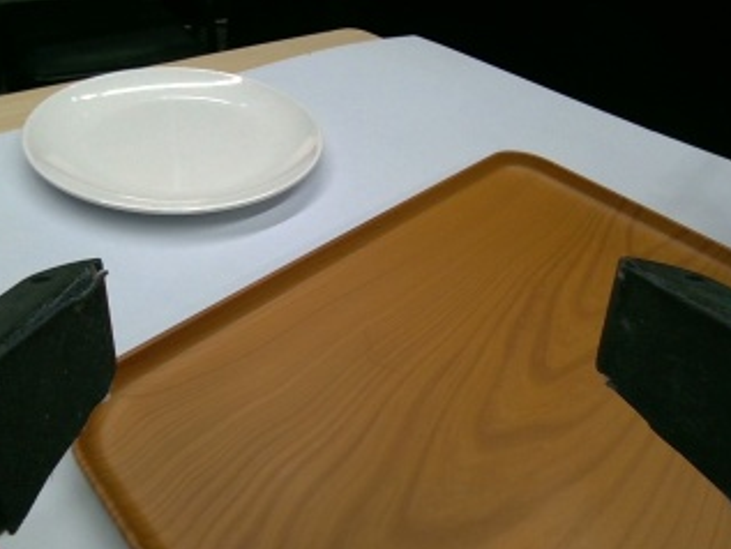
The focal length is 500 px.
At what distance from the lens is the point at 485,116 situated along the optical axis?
1.589 ft

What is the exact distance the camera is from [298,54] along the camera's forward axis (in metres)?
0.565

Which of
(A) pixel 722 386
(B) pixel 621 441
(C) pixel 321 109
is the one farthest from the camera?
(C) pixel 321 109

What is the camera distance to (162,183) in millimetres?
312

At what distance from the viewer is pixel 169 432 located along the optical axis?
0.629 feet

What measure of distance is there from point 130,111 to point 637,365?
1.250 ft

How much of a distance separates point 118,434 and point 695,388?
0.187m

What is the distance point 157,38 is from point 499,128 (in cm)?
90.2

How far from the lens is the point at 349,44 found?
56.6 centimetres

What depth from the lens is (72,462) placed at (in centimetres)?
17.8

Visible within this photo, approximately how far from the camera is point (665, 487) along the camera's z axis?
22.1cm

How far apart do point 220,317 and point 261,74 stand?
31.3 cm

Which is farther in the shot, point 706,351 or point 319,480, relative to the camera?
point 319,480

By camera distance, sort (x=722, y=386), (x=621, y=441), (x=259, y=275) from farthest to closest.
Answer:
1. (x=259, y=275)
2. (x=621, y=441)
3. (x=722, y=386)

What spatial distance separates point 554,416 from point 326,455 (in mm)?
109

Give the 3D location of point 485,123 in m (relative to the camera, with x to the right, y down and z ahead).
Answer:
(0.109, -0.139, 0.472)

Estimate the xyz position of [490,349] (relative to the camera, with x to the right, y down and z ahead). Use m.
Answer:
(0.062, 0.038, 0.259)

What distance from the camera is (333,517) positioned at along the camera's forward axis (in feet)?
0.596

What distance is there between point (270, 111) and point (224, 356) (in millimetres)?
237

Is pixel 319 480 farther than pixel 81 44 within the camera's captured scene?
No

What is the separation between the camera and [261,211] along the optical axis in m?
0.314

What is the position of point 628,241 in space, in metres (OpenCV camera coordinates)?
(0.180, -0.023, 0.360)

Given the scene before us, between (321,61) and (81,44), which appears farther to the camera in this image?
(81,44)
